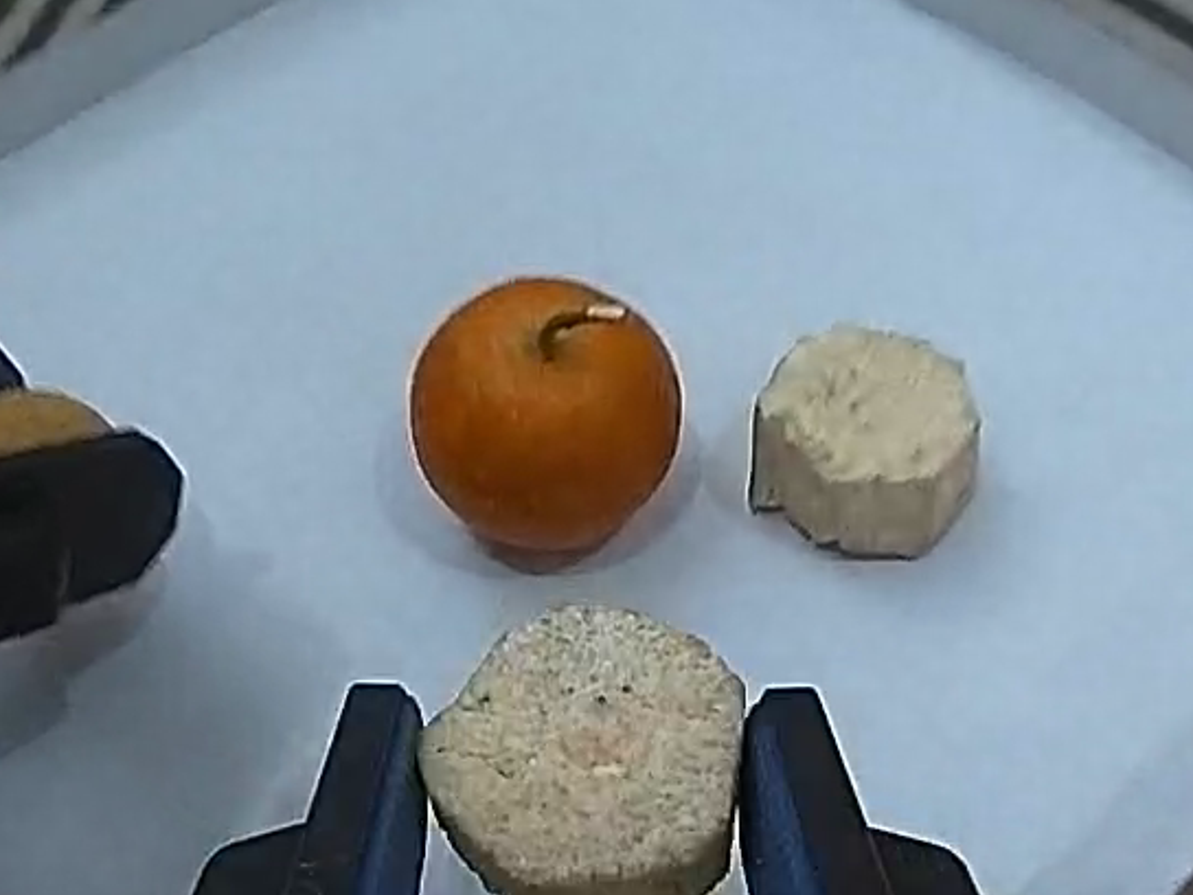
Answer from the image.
To drag the large orange at pixel x=540, y=389 across to the pale cut chunk at pixel x=588, y=755, does it go up or down in the image? Answer: Down
Quick check: is the large orange at pixel x=540, y=389 less than 5 centimeters wide? Answer: Yes
